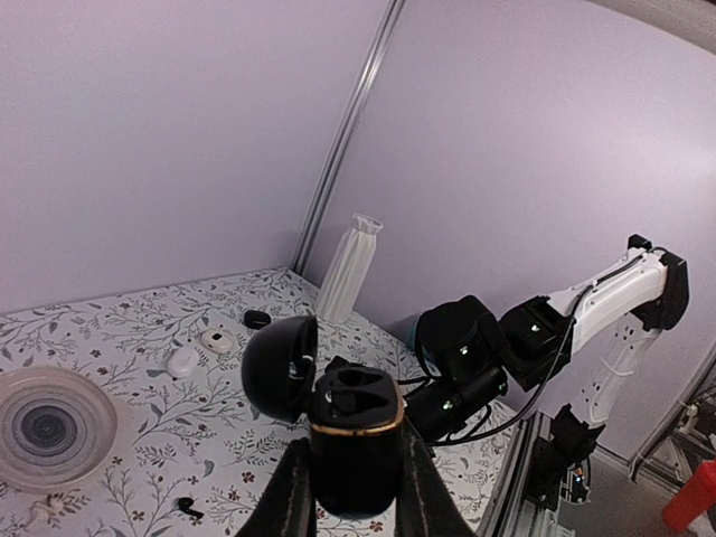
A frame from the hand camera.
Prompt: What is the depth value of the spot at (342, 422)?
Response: 7.4 cm

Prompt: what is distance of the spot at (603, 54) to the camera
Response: 61.4 cm

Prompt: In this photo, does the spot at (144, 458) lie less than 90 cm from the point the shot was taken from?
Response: yep

